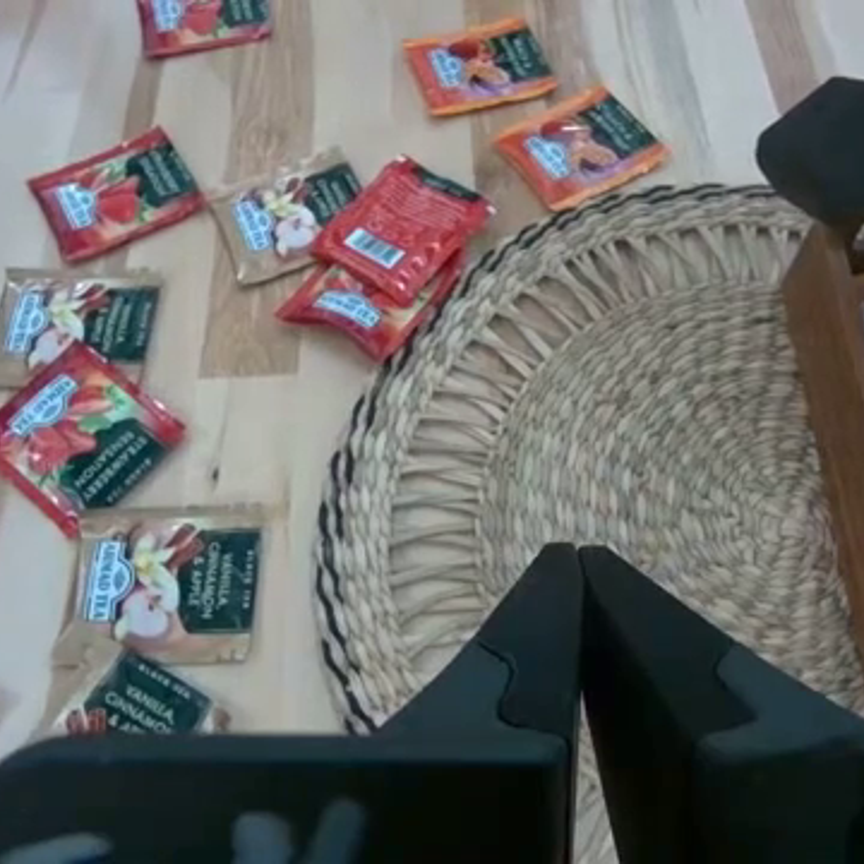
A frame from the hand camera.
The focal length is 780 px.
Query: Ignore everything else; how wide is the red tea sachet @ (118,195)? Use mm. No need to be exact.
Result: 73 millimetres
Query: If I drew a straight line from the red tea sachet @ (118,195) to the orange peach tea sachet @ (582,147), how long would it be? Use mm. No need to be exact.
Result: 246 millimetres
